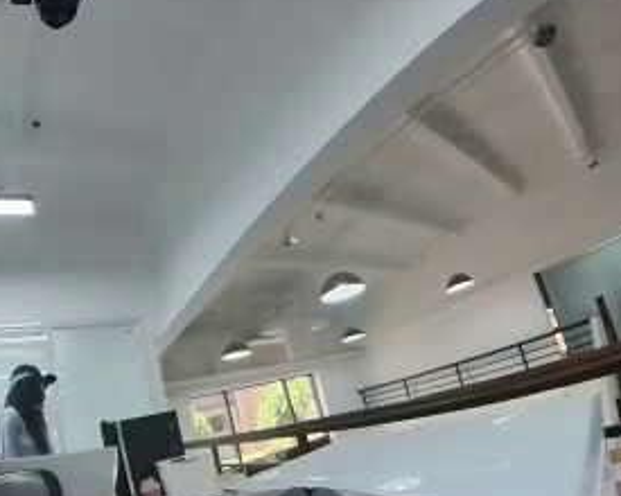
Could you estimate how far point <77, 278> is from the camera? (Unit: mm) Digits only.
3344

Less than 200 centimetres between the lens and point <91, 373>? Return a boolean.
False

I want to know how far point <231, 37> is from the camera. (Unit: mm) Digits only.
2454

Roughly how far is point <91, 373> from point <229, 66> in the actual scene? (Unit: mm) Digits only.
3101

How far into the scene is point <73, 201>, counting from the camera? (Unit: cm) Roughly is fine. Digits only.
345

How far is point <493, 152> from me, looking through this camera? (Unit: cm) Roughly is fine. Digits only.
471

